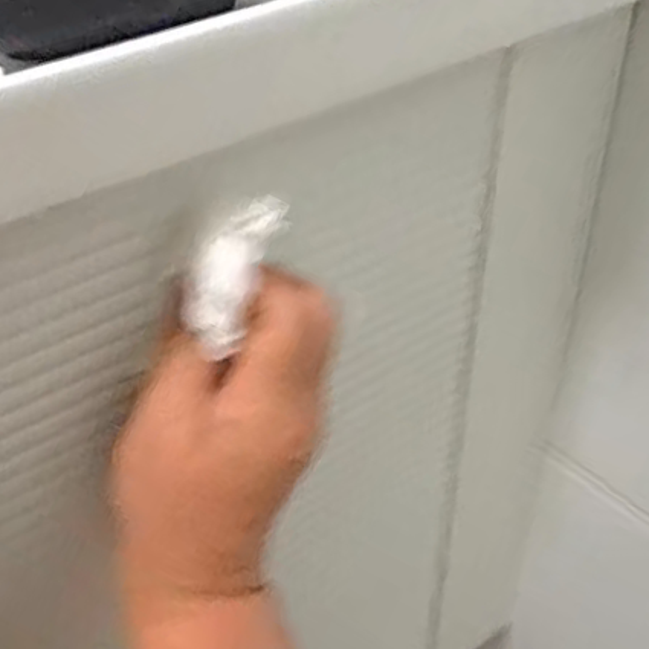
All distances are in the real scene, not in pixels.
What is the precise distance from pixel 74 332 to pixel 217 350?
51 mm

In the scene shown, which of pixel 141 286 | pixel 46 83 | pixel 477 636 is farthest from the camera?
pixel 477 636

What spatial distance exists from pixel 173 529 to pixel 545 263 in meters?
0.28

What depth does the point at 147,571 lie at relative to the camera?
12.14 inches

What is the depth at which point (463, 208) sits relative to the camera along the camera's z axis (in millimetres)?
434

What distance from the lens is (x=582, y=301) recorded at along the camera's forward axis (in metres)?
0.53

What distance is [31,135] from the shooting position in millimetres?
234

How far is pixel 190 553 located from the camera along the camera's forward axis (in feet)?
1.01

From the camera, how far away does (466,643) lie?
2.194 feet

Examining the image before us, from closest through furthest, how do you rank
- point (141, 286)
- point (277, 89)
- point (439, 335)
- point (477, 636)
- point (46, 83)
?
point (46, 83), point (277, 89), point (141, 286), point (439, 335), point (477, 636)

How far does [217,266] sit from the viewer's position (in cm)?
30.0

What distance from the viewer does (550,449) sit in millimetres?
593

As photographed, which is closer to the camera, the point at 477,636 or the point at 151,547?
the point at 151,547

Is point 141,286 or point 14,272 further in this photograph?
point 141,286

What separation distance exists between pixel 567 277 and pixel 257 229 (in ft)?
0.86

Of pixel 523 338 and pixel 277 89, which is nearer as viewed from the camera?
pixel 277 89

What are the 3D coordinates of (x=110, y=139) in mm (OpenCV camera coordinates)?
(-61, -52, 251)

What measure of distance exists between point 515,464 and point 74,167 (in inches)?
16.09

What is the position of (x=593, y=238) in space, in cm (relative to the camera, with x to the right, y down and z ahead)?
(14.2, -4.6, 50.0)

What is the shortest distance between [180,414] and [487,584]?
0.39 meters

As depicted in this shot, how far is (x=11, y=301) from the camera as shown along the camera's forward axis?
0.950 ft

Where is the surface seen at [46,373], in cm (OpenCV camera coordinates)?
(-9.7, 1.7, 31.2)

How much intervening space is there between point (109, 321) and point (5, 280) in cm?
4.5
